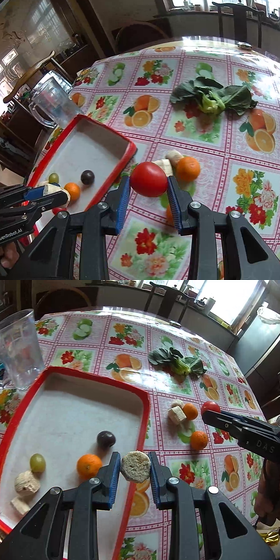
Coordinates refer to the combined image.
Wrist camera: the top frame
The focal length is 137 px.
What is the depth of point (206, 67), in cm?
27.3
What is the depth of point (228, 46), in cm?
44.7
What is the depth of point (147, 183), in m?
0.108
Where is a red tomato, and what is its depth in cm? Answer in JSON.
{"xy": [149, 179], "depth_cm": 10.8}
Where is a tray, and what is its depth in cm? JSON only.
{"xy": [111, 129], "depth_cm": 25.1}
